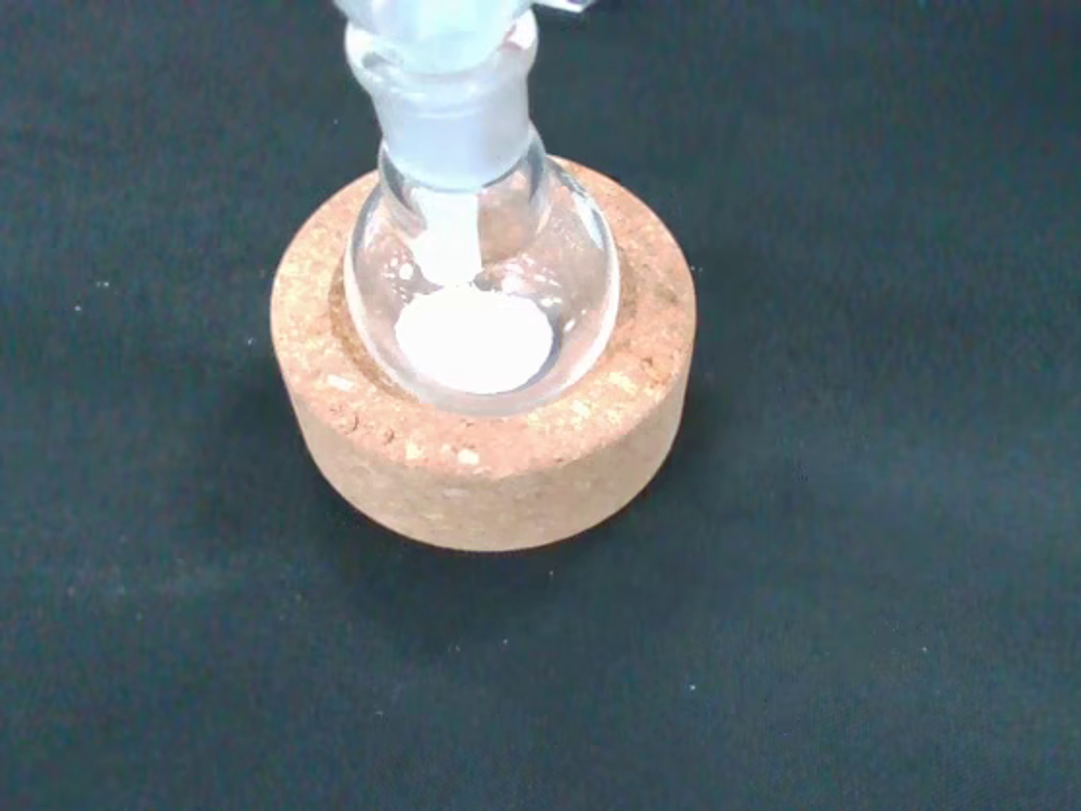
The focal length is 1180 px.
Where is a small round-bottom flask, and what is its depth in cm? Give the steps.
Position in the image: (480, 260)
Edge pixels: (363, 209), (596, 207)
Span in the image = √((596 - 363)² + (209 - 207)²) = 233 px
True span ≈ 4.1 cm
Distance = focal length × true span / span in the image = 1180 × 4.1 / 233 = 20.8 cm
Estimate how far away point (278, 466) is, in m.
0.235
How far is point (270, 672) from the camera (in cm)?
21.2
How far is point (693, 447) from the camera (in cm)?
24.4
